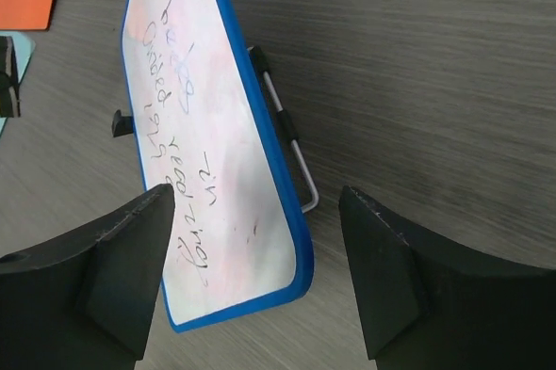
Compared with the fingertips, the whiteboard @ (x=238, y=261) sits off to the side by 0.3 in left.
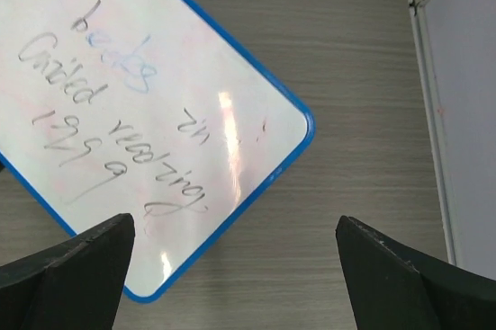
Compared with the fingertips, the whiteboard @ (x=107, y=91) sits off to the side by 4.1 in left.
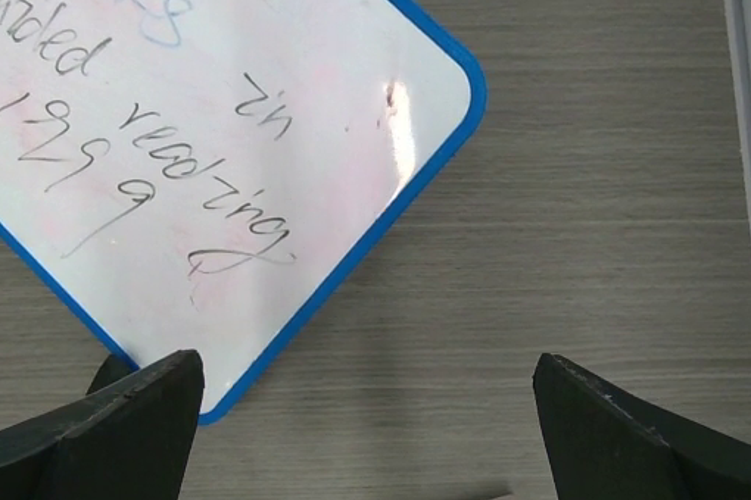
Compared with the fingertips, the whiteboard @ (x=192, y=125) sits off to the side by 3.0 in left.
